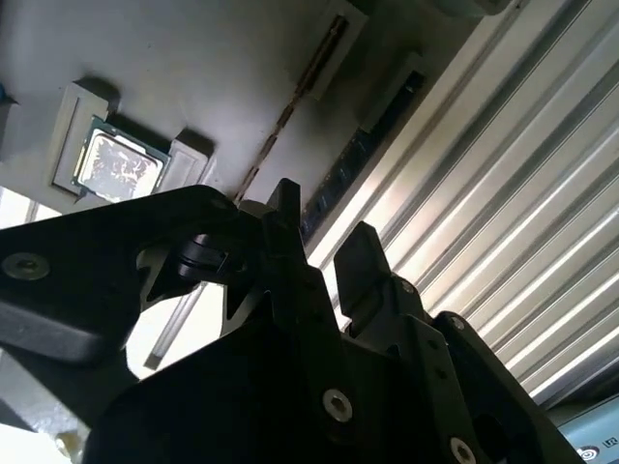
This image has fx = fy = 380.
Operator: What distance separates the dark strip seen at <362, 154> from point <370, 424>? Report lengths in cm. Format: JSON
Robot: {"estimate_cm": 12.5}
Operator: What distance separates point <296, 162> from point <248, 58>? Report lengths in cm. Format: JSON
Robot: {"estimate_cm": 5.2}
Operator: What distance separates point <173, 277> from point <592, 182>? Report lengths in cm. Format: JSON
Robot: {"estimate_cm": 22.0}
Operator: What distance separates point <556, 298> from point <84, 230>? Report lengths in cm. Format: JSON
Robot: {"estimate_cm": 26.7}
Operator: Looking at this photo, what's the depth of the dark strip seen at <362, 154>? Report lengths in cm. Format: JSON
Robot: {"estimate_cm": 17.1}
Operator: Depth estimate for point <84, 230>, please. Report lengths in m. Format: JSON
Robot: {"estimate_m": 0.080}
